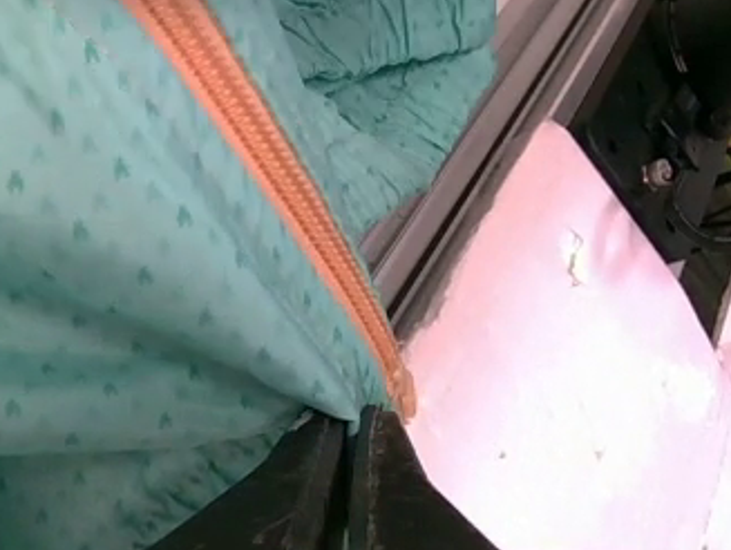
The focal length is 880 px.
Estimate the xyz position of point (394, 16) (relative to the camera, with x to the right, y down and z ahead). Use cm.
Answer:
(0.8, -7.1, 24.8)

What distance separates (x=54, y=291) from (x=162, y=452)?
0.033 metres

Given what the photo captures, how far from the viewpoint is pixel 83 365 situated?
129 millimetres

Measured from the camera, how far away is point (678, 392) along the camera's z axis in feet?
1.057

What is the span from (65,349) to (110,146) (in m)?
0.030

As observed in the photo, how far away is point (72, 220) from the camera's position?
0.120 metres

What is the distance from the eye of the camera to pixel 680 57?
36.8 centimetres

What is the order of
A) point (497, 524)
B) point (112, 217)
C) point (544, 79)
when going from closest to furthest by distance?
point (112, 217) → point (497, 524) → point (544, 79)

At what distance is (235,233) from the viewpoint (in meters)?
0.131

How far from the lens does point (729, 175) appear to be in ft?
1.318

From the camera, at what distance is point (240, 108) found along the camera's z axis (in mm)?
138

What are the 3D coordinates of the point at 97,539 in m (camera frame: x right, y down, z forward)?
(-0.044, 0.043, 0.142)

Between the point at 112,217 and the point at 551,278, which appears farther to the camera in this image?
the point at 551,278

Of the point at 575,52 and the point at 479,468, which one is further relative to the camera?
the point at 575,52

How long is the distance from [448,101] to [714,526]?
7.35 inches

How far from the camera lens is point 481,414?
0.825ft

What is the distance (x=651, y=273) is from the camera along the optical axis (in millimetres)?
329

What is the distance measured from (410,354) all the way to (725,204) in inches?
8.50

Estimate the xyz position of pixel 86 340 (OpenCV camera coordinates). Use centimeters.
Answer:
(-4.1, 1.0, 12.9)

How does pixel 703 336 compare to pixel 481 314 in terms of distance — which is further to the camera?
pixel 703 336

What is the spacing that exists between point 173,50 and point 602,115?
22.6cm

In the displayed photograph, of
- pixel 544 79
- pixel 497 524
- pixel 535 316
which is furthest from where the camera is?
pixel 544 79

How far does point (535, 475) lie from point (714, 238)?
0.154 metres
